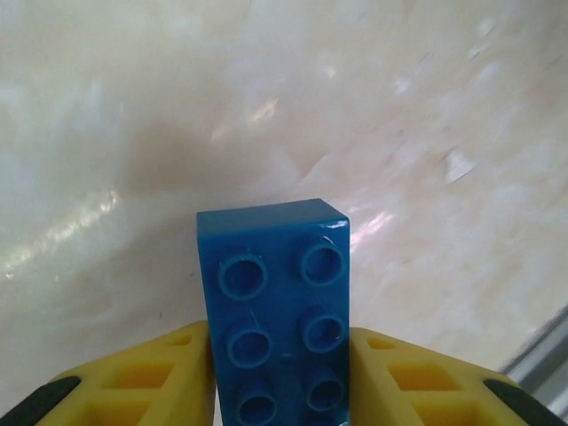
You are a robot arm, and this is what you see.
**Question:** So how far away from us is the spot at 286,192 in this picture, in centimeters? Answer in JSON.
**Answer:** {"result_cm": 12.3}

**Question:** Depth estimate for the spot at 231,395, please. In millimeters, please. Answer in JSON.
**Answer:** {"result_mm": 81}

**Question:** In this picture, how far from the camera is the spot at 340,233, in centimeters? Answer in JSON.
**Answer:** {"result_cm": 7.7}

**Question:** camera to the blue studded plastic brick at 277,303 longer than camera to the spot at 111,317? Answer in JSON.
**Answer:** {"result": false}

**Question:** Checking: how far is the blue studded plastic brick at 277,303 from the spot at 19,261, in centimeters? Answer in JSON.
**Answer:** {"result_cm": 7.8}

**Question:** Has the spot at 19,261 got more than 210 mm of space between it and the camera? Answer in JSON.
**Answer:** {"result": false}

